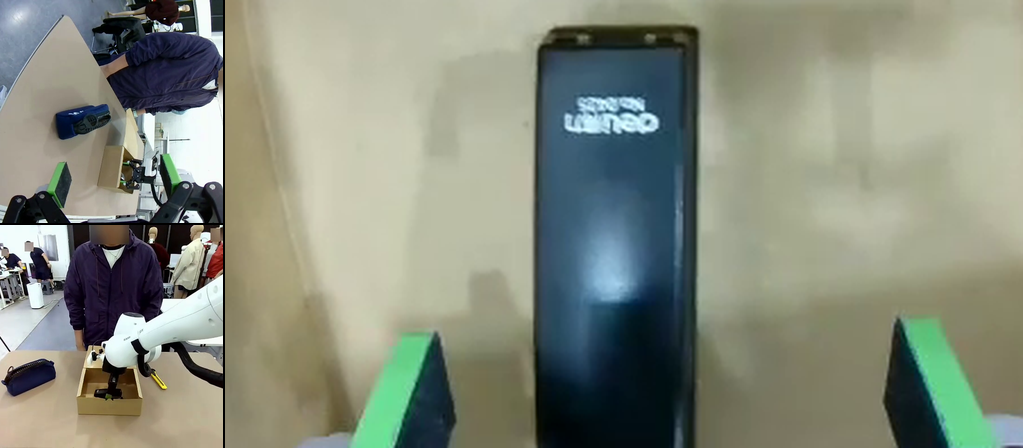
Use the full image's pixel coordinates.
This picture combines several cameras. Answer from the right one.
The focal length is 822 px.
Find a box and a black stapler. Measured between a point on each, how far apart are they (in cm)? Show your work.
Box: at (837, 119), depth: about 18.1 cm
Black stapler: at (613, 322), depth: about 13.5 cm
Difference in the image plane: about 5.9 cm
Depth difference = 18.1 - 13.5 = 4.6 cm
Distance = sqrt(difference in the image plane^2 + depth difference^2) = sqrt(5.9^2 + 4.6^2) = 7.5 cm
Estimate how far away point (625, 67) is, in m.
0.129
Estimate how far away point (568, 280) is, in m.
0.134
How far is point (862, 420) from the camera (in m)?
0.191
